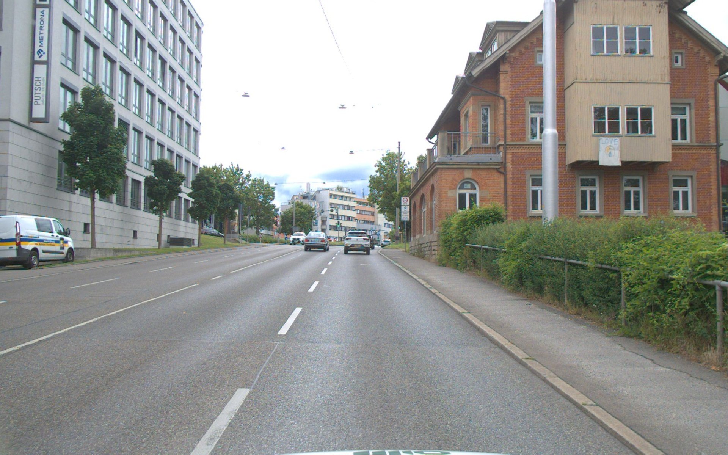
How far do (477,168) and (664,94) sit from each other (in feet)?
29.4

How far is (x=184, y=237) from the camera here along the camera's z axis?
57.0m

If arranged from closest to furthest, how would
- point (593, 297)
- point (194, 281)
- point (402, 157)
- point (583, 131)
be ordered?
point (593, 297) < point (194, 281) < point (583, 131) < point (402, 157)

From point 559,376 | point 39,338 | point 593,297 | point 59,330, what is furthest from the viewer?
point 593,297

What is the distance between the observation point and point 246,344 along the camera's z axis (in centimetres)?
804

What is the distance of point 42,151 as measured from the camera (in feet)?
102

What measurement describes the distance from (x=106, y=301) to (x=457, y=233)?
1409 centimetres

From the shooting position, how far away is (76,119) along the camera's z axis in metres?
31.9

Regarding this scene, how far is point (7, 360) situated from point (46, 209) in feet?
91.0

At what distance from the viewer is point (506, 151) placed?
94.2 ft

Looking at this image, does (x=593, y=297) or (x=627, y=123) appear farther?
(x=627, y=123)

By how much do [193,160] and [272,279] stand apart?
45.1 meters

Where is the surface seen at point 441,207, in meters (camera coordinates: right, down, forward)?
(3.36, -0.71, 28.59)

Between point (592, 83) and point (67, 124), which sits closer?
point (592, 83)

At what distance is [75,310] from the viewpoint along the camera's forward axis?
11002mm

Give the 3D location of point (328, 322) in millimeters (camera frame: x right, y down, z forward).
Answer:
(-694, 1554, 10146)

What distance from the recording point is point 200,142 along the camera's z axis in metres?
62.8

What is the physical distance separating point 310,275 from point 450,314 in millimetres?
9584

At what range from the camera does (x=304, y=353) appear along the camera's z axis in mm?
7534

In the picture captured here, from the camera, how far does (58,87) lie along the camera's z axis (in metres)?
32.7

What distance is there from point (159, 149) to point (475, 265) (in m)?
36.2

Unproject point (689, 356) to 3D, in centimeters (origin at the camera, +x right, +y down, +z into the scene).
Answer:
(374, 149, 717)
